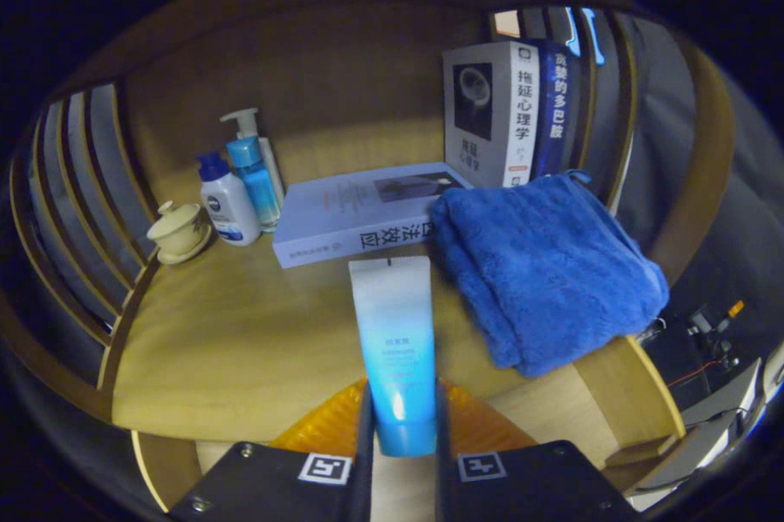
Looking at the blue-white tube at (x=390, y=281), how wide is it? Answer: 33mm
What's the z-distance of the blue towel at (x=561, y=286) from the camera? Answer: 160mm
